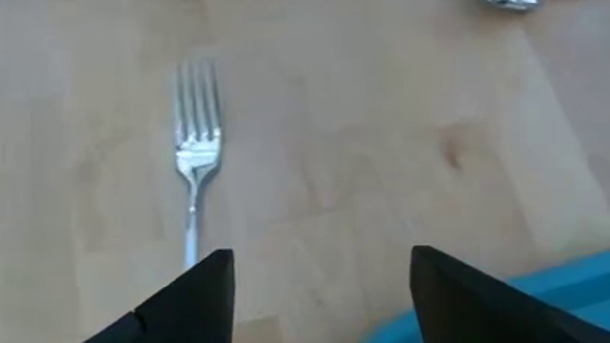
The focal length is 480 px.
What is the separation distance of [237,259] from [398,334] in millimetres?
86

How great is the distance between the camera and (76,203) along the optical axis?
25.0 cm

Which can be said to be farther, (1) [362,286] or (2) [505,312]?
(1) [362,286]

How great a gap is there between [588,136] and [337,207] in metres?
0.150

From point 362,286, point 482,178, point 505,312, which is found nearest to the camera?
point 505,312

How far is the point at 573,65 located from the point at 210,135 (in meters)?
0.221

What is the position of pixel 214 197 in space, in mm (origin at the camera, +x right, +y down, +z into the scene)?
(-49, 14, 254)

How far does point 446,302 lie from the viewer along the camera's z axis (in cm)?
8.9

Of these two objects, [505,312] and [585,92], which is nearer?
[505,312]

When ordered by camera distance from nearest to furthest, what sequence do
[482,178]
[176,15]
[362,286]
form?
[362,286]
[482,178]
[176,15]

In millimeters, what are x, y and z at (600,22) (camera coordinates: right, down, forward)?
(184, -93, 311)

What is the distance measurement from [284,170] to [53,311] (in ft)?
0.451

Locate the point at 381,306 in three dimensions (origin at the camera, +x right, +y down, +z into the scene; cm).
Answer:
(3.7, 6.7, 23.7)

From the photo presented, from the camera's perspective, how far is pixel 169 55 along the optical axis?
0.287 meters

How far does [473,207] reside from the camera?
0.260 metres

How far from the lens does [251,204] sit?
0.833 ft

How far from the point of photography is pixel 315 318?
234 mm

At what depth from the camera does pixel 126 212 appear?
24.9 cm

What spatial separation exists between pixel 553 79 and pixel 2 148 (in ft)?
1.061

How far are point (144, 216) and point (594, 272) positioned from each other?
0.220m

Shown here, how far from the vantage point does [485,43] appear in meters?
0.301

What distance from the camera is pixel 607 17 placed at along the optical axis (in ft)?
1.026

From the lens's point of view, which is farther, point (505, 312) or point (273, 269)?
point (273, 269)
